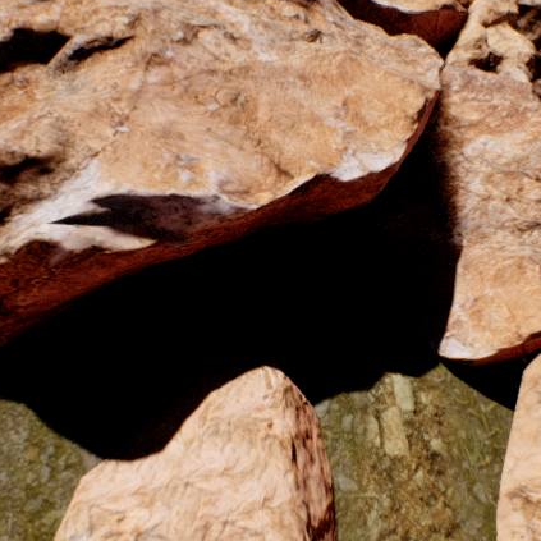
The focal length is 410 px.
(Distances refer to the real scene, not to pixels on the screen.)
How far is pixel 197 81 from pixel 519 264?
74.4 feet

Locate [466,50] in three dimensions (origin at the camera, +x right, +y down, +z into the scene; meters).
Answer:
(22.04, -24.77, 43.17)

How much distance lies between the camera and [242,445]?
15.3m

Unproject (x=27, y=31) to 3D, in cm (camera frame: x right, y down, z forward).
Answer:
(-1124, -1123, 1975)

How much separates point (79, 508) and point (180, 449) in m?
3.34

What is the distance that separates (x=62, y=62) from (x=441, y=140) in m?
29.8

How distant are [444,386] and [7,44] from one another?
92.6ft

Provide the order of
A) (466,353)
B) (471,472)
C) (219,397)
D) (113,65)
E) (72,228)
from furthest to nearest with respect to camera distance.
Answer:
(466,353), (471,472), (113,65), (219,397), (72,228)

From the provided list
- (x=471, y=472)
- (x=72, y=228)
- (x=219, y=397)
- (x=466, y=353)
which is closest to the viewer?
(x=72, y=228)

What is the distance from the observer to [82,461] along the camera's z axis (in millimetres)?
14926

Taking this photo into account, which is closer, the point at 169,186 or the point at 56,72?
the point at 169,186

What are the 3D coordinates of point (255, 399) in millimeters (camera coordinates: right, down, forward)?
(-535, 5144, 16797)

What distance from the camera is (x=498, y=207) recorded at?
29.4 meters

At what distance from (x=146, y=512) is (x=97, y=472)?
2.44 m

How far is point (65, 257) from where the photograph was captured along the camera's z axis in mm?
12977

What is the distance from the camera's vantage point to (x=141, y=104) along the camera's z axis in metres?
17.7

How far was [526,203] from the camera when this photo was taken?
29.9 metres

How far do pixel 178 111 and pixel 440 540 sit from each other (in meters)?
22.7

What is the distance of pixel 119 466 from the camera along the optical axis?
14944 millimetres

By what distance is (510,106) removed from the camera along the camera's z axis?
115 feet

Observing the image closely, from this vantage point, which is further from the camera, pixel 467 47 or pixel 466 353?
pixel 467 47

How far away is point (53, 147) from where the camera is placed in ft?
49.5

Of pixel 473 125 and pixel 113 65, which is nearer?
pixel 113 65
